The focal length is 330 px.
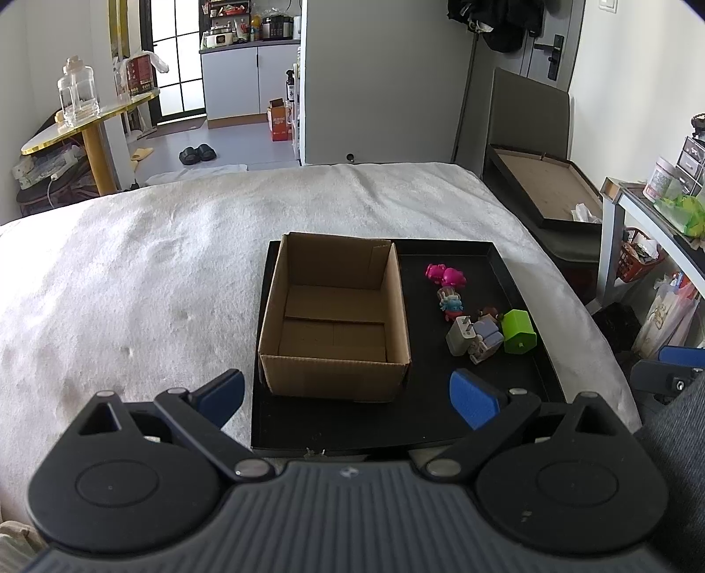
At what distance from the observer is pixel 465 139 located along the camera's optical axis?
5.476 feet

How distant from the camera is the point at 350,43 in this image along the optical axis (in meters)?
1.253

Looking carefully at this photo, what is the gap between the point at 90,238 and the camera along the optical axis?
1.943 feet

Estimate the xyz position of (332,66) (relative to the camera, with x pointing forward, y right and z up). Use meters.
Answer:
(1.329, -0.070, 1.109)

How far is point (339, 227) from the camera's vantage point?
2.090 ft

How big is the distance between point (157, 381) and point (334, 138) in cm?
158.1

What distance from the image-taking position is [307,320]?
44.1cm

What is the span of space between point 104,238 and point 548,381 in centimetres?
89.6

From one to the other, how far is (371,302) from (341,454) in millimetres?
222

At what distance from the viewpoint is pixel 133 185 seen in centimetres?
161.9

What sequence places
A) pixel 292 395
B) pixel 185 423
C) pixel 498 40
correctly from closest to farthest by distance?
1. pixel 185 423
2. pixel 292 395
3. pixel 498 40

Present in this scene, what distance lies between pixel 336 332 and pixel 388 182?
49.3cm

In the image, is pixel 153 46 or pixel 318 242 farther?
pixel 153 46

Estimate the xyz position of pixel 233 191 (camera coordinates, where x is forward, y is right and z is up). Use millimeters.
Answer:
(733, -273, 244)

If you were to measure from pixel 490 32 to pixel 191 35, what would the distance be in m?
2.638

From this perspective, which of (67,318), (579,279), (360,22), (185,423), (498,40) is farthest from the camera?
(360,22)

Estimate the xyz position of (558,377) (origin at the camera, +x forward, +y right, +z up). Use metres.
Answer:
(0.379, 0.297, -0.119)

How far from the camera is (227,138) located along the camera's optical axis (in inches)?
87.06

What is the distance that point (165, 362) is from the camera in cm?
38.7

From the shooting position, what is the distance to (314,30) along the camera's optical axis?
46.33 inches

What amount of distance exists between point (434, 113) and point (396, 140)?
27.5 cm

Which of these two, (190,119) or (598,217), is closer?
(598,217)

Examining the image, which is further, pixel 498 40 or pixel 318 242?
pixel 498 40
